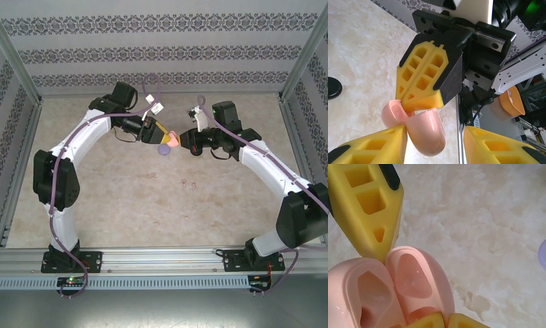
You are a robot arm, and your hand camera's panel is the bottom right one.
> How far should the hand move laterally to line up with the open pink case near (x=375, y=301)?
Maybe 1.1 in left.
